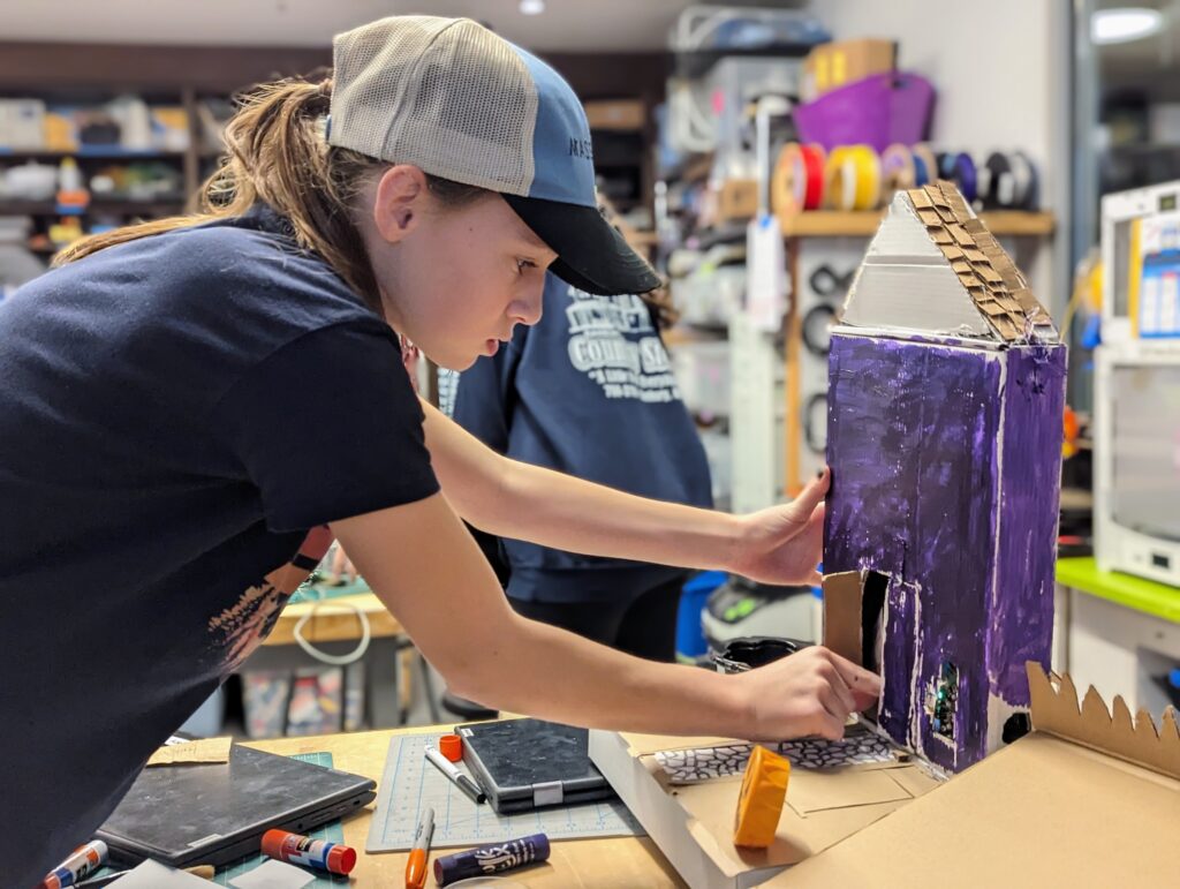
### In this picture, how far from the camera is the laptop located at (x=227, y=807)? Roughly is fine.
Approximately 1.3 m

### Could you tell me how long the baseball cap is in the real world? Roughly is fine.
Approximately 0.3 m

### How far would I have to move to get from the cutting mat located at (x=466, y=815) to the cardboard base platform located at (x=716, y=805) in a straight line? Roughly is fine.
Approximately 0.2 m

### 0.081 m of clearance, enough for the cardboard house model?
No

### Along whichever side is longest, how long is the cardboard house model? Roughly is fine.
Approximately 0.4 m

